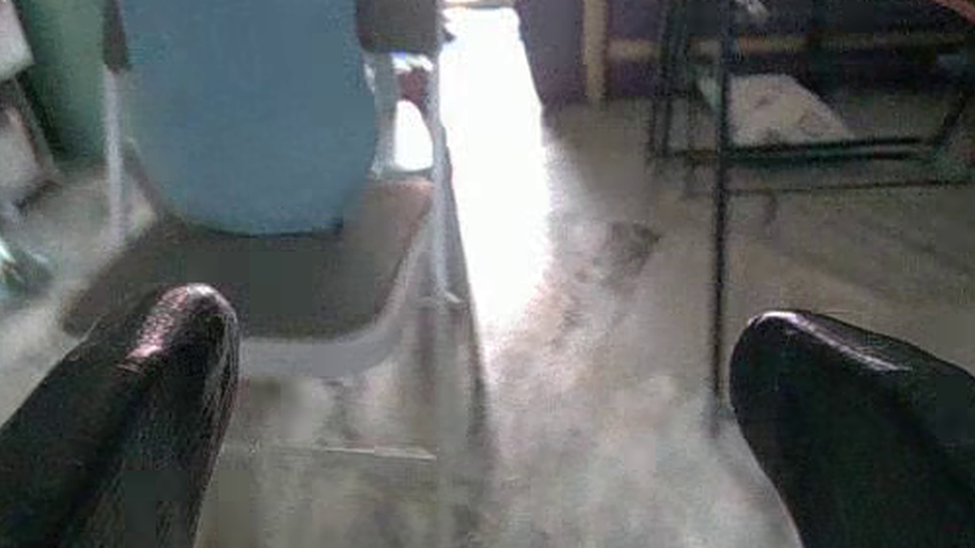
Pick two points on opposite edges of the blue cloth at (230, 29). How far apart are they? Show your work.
True size ≈ 25.3 cm
Edges: (127, 38), (354, 19)
Apparent size = √((354 − 127)² + (38 − 19)²) = 228 px
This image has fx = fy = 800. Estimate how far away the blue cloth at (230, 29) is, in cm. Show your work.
Depth = focal length × true size ÷ apparent size = 800 × 25.3 ÷ 228 = 88.8 cm
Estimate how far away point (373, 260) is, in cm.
85.1
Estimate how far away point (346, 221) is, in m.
0.92
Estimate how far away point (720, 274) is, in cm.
105.2
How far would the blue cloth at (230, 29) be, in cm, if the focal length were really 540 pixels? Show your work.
Depth = focal length × true size ÷ apparent size = 540 × 25.3 ÷ 228 = 59.9 cm
